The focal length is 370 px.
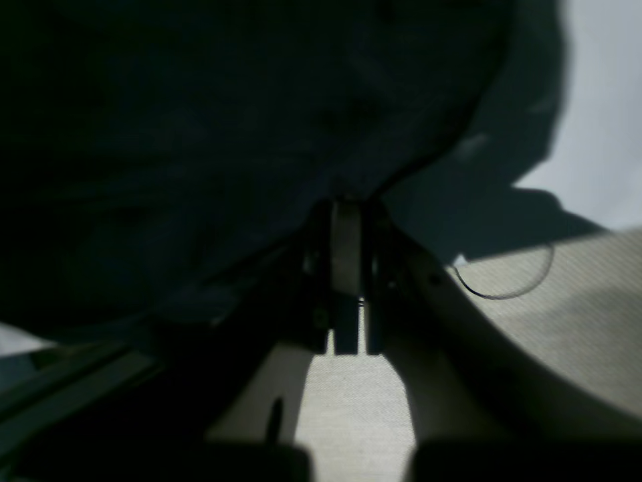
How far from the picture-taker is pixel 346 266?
0.316 feet

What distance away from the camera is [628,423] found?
4.5 cm

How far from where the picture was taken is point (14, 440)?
12.57 inches

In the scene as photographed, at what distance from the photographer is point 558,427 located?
4.5 centimetres
